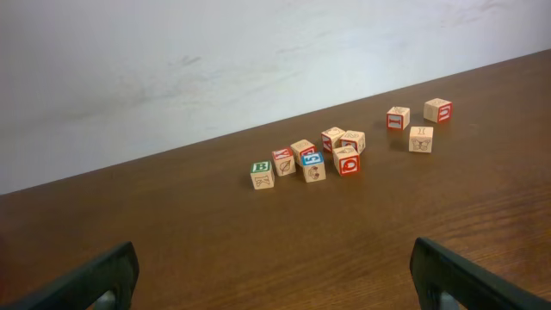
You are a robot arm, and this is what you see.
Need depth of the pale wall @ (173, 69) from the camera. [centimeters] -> About 53.8 cm.
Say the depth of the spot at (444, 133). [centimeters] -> Somewhere near 45.4 cm.
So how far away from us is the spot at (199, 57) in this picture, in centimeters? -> Maybe 53.7 cm.
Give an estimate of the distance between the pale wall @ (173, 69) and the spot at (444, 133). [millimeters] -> I'd say 499 mm.
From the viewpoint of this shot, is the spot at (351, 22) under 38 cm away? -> no
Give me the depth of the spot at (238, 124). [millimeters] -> Roughly 620 mm from the viewpoint.
